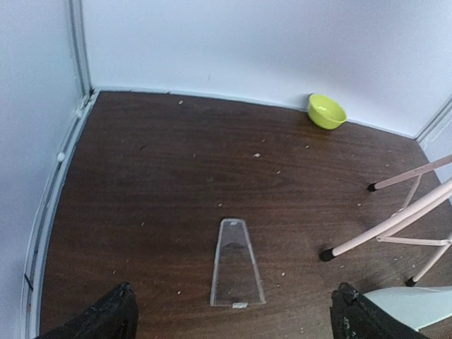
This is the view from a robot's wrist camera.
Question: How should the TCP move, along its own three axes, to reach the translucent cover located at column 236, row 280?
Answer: Right: 3 mm; down: 187 mm; forward: 172 mm.

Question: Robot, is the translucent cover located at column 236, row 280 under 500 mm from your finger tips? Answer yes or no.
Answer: Yes.

